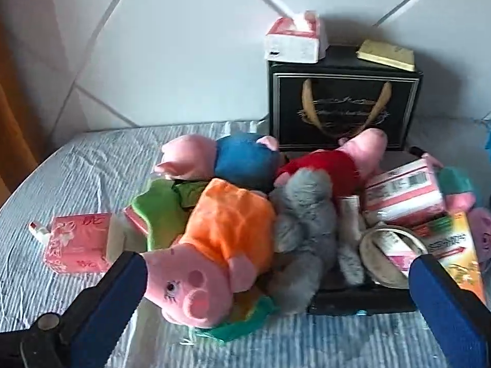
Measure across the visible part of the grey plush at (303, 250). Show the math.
True size ~ 13.8 cm
Edge pixels: (280, 187), (318, 289)
Size in pixels = sqrt((318 - 280)**2 + (289 - 187)**2) = 109 px
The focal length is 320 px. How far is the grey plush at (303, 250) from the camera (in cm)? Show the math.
Distance = focal length * true size / size in pixels = 320 * 13.8 / 109 = 40.5 cm
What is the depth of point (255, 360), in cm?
32.5
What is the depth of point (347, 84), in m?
0.517
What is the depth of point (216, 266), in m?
0.322
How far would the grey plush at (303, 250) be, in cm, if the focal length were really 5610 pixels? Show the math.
Distance = focal length * true size / size in pixels = 5610 * 13.8 / 109 = 710.3 cm
